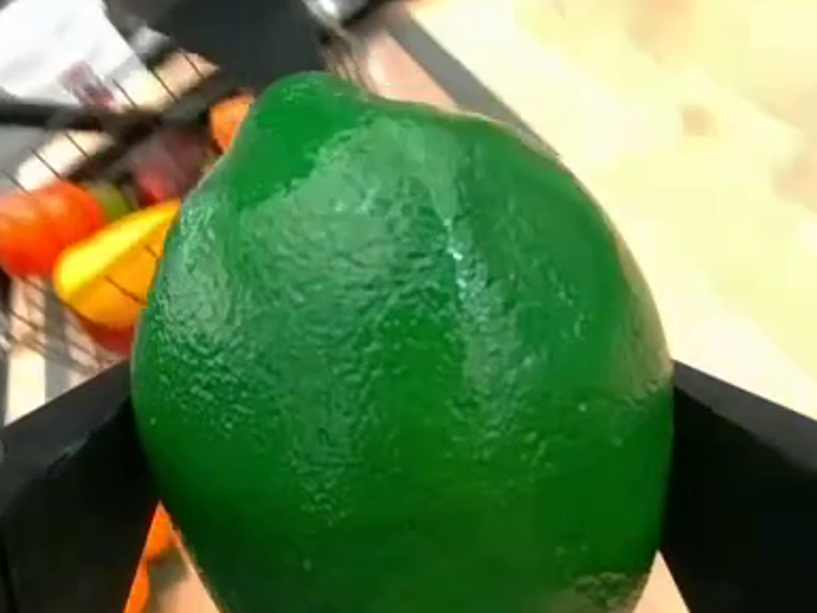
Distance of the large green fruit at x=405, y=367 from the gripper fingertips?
approx. 1.7 inches
